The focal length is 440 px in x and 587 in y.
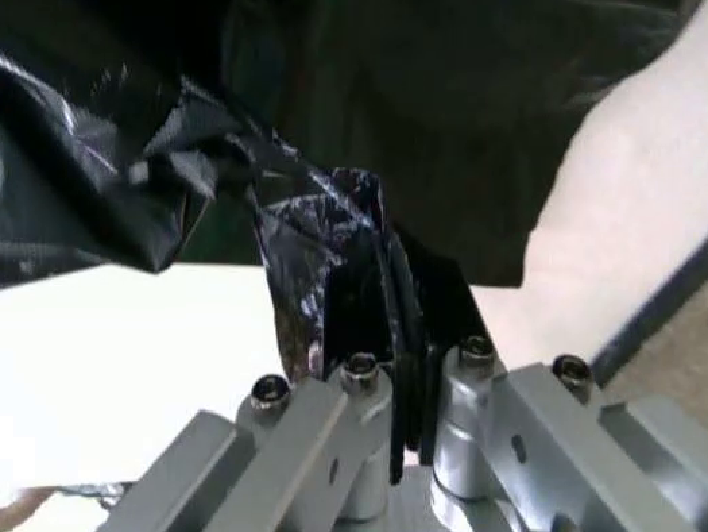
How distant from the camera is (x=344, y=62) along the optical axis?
24.2cm

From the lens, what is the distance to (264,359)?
1.470 ft

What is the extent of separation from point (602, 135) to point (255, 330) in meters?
0.33

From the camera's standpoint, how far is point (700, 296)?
521 millimetres

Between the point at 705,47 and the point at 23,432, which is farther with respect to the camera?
the point at 23,432

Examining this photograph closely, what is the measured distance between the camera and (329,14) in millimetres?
224

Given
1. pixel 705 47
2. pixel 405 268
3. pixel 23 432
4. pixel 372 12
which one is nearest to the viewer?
pixel 405 268

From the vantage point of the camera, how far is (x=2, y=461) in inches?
18.11

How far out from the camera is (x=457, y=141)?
28.4cm

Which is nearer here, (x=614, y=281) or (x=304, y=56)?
(x=304, y=56)

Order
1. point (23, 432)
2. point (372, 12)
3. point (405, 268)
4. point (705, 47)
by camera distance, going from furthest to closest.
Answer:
point (23, 432)
point (705, 47)
point (372, 12)
point (405, 268)

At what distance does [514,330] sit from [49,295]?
1.520ft

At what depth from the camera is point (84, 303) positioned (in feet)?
1.17

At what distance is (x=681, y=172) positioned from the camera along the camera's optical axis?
1.326 feet

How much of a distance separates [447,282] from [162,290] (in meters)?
0.31

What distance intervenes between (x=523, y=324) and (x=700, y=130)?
21.2 cm

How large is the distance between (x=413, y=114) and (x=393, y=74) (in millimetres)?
26

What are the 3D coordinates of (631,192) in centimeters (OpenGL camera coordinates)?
(25.3, 5.0, -40.7)

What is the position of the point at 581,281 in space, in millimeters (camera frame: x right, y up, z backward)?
(242, -12, -476)

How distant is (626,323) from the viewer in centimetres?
55.0

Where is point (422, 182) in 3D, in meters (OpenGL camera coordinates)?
(0.046, 0.042, -0.296)

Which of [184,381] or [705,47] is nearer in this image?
[705,47]

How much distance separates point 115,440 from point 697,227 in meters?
0.65
